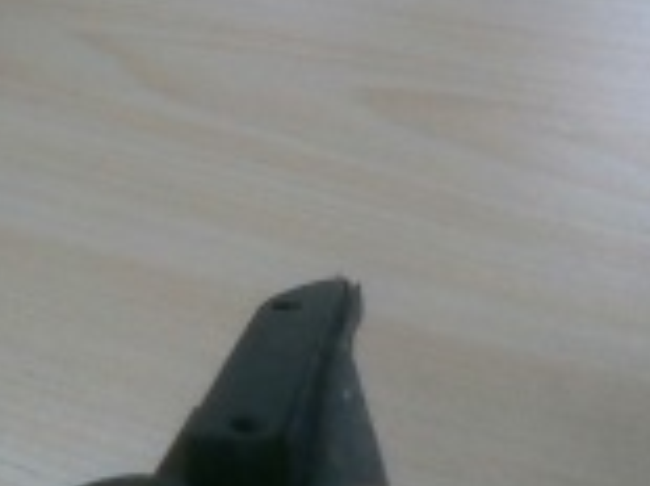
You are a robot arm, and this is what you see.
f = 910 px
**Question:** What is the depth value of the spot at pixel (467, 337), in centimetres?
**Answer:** 15.8 cm.

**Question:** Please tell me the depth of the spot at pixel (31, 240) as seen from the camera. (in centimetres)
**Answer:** 19.6 cm.

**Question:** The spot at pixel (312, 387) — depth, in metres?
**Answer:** 0.079 m.

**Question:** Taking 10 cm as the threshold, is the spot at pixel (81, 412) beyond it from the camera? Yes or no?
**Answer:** Yes.

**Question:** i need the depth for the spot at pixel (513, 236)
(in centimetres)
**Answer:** 17.4 cm.

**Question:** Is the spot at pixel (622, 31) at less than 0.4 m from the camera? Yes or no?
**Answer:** Yes.

